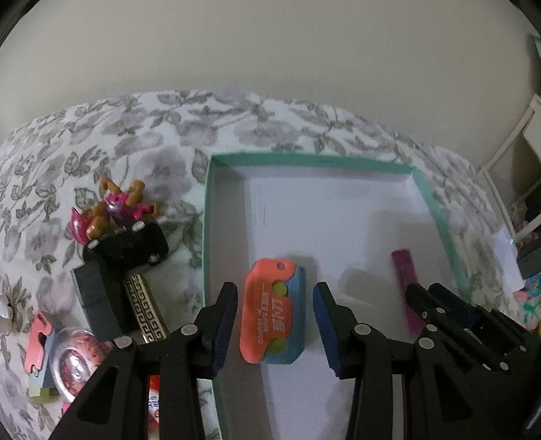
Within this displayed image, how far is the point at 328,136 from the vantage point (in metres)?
0.26

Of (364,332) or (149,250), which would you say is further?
(149,250)

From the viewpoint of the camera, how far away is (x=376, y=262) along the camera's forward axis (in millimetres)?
176

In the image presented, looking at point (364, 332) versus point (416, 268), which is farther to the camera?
point (416, 268)

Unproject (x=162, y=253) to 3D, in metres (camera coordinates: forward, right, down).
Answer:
(0.152, -0.082, 0.024)

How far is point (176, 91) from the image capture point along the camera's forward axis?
29.3 centimetres

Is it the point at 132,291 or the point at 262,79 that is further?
the point at 262,79

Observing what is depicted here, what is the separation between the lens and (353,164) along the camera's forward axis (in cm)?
20.9

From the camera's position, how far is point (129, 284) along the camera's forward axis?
12.6cm

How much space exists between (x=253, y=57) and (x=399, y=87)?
0.24 m

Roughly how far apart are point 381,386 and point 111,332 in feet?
0.46

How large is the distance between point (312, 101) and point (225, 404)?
37.9 centimetres

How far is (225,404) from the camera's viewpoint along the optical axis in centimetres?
10.6

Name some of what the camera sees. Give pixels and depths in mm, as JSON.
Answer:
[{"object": "Greek-key-patterned box", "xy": [146, 314], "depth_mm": 118}, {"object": "white cloth", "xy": [130, 135], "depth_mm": 231}, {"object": "teal-rimmed box", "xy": [312, 161], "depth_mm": 201}, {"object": "orange-and-blue toy knife", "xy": [273, 314], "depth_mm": 125}, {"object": "black toy car", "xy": [130, 245], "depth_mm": 134}]

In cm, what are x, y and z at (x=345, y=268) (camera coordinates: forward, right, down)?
(17.0, 6.1, 3.9)

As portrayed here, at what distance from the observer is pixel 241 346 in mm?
116

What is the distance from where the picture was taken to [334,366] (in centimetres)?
6.7

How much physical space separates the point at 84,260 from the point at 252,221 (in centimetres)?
14.4
